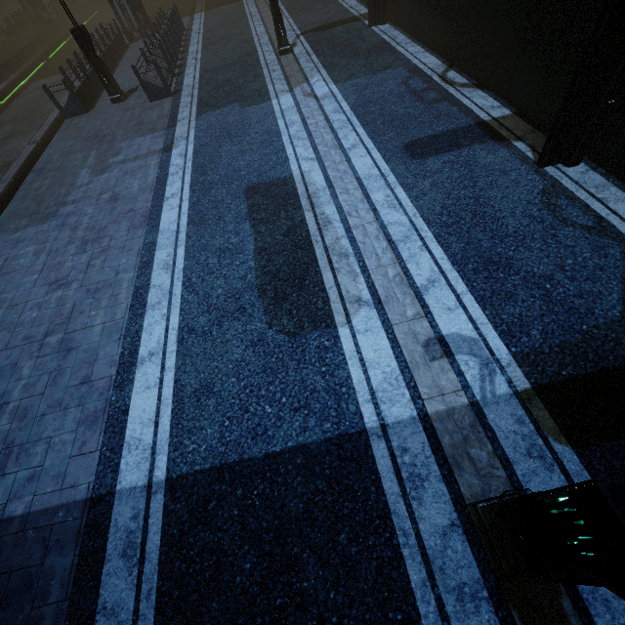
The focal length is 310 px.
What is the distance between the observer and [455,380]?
14.1ft

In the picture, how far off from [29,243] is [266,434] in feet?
28.5

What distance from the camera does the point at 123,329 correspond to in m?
5.95

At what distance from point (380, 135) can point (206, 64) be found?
1156 cm

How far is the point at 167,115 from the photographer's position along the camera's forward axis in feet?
38.9

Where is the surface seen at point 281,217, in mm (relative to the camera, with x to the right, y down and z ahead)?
(-698, -2159, 7086)

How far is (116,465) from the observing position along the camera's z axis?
447cm

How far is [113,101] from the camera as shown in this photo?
1359 cm

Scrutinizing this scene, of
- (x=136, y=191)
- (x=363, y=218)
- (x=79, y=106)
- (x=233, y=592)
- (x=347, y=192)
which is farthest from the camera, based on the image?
(x=79, y=106)

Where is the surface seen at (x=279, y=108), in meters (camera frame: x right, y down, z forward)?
(-1.09, -6.81, 10.45)

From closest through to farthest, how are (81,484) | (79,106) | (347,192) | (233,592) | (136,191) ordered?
1. (233,592)
2. (81,484)
3. (347,192)
4. (136,191)
5. (79,106)

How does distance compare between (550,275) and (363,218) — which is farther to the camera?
(363,218)

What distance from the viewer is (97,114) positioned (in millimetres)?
13328

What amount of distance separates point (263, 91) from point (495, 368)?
40.6ft

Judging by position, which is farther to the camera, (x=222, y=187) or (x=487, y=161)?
(x=222, y=187)

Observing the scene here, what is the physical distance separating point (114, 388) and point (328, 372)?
142 inches

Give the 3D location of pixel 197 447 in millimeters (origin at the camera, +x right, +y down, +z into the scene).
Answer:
(-1619, 1909, 4410)

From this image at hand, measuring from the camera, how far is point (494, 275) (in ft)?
17.0

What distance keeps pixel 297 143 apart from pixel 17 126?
19.7 m

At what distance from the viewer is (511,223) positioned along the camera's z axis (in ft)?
19.0

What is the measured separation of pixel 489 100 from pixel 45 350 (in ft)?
39.6

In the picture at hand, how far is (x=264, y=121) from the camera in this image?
10102 mm

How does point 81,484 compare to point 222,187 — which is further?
point 222,187
